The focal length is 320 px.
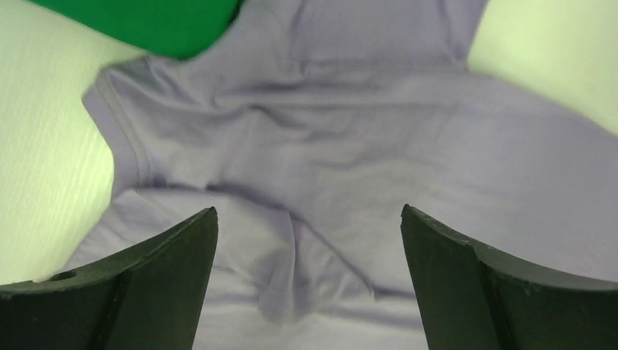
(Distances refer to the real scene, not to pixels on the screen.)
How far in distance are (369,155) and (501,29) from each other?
0.146m

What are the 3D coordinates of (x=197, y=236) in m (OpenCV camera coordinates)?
(-0.045, 0.023, 0.120)

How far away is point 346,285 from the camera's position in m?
0.285

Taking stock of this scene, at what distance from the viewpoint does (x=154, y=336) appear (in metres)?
0.088

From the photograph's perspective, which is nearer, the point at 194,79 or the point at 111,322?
the point at 111,322

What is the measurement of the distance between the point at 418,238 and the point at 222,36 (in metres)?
0.179

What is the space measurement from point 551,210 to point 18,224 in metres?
0.452

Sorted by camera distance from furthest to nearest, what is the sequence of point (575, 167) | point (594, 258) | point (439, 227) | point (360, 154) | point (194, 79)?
1. point (594, 258)
2. point (575, 167)
3. point (360, 154)
4. point (194, 79)
5. point (439, 227)

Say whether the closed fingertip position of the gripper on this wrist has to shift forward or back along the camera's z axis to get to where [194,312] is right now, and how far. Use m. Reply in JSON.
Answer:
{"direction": "back", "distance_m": 0.032}

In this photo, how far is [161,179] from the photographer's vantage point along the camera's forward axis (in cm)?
23.4

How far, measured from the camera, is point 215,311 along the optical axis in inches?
10.63

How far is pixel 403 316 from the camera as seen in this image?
1.003 ft

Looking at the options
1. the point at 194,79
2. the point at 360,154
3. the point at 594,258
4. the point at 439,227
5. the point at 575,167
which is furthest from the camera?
the point at 594,258

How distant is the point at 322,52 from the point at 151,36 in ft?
0.372

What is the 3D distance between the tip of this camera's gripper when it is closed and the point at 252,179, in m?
0.108

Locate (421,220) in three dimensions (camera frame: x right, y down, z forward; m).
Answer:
(0.042, 0.017, 0.123)

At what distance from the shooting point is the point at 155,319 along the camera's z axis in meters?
0.088

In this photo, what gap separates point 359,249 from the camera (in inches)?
10.93

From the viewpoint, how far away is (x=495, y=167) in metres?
0.280

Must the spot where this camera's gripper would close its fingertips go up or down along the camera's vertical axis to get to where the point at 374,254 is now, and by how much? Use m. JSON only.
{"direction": "down", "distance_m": 0.052}

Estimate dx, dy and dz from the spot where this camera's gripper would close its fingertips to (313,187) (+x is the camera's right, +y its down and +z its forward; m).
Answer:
(0.001, -0.009, 0.106)

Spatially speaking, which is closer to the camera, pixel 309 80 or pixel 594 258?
pixel 309 80

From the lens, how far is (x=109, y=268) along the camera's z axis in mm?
78

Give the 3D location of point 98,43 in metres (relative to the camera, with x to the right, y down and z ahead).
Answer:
(-0.143, -0.088, 0.207)

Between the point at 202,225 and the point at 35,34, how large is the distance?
0.189 metres

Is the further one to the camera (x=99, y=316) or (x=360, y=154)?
(x=360, y=154)

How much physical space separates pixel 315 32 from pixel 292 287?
208 millimetres
